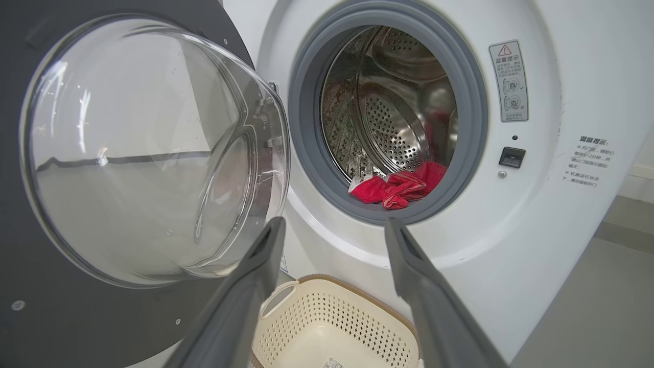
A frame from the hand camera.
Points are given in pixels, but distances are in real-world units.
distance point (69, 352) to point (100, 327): 3 centimeters
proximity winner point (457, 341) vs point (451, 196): point (457, 341)
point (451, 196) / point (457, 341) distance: 33 centimeters
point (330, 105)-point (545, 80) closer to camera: point (545, 80)
